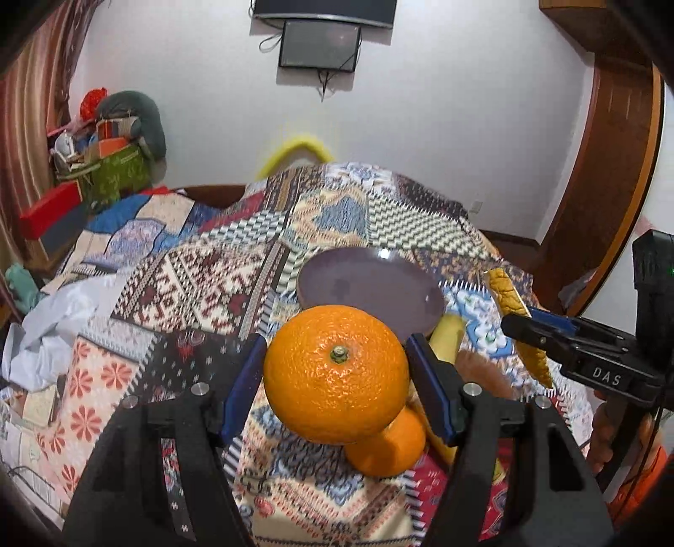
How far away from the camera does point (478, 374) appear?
0.762 ft

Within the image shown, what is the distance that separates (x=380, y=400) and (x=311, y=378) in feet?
0.09

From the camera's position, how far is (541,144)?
1.32 m

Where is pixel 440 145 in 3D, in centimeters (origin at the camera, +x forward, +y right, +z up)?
(138.7, 63.9, 78.8)

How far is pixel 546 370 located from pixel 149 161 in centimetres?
187.0

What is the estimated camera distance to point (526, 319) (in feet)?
0.48

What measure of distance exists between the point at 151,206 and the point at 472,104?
1.77 metres

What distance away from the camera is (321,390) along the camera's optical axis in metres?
0.09

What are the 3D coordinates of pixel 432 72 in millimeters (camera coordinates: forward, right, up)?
(1085, 545, 1144)

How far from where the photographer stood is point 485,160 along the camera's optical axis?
1442 millimetres

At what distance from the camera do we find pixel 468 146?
1.38 meters

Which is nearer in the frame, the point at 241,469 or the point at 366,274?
the point at 241,469

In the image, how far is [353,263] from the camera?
1.260 ft

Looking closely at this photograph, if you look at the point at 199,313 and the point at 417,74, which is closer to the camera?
the point at 199,313

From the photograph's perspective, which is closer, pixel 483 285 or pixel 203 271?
pixel 203 271

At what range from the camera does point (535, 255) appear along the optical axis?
182.7cm

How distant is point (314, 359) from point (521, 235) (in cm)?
246.7

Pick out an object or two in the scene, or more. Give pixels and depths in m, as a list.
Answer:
- plate [371, 294]: 0.343 m
- cloth [197, 290]: 0.299 m
